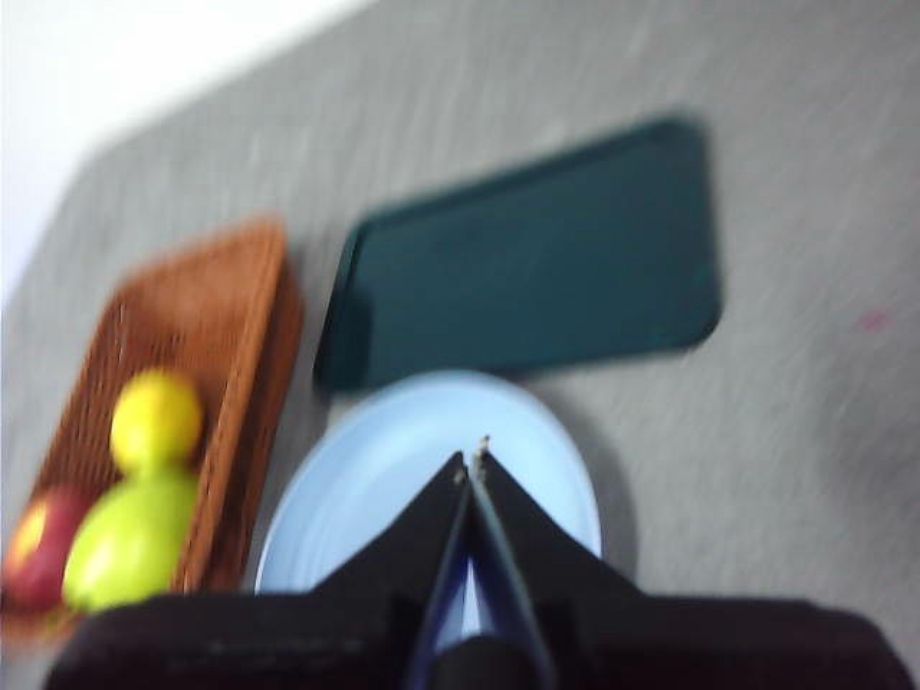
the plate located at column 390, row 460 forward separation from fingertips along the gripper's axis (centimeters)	22.4
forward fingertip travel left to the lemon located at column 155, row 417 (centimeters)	29.0
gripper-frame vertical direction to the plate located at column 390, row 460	down
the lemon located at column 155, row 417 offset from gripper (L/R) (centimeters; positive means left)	21.4
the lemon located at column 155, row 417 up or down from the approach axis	down
